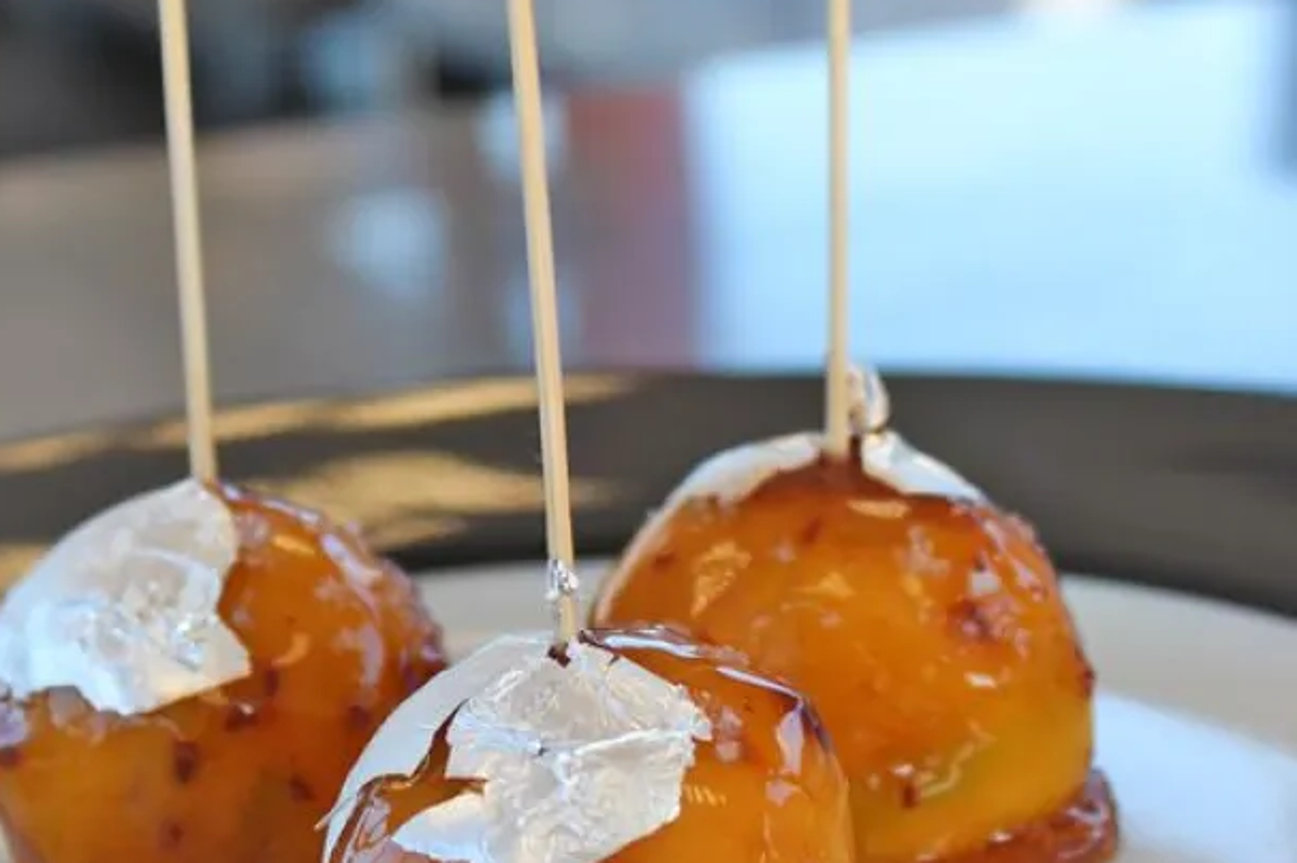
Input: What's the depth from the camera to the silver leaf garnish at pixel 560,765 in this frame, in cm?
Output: Along the camera's viewing axis, the silver leaf garnish at pixel 560,765 is 34 cm out.
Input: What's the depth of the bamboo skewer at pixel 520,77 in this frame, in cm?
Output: Along the camera's viewing axis, the bamboo skewer at pixel 520,77 is 35 cm out.
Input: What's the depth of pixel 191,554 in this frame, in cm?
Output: Along the camera's viewing axis, pixel 191,554 is 39 cm out.
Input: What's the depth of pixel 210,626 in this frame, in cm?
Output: Along the camera's viewing axis, pixel 210,626 is 39 cm out.
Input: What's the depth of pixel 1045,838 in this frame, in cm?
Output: Along the camera's viewing axis, pixel 1045,838 is 38 cm out.
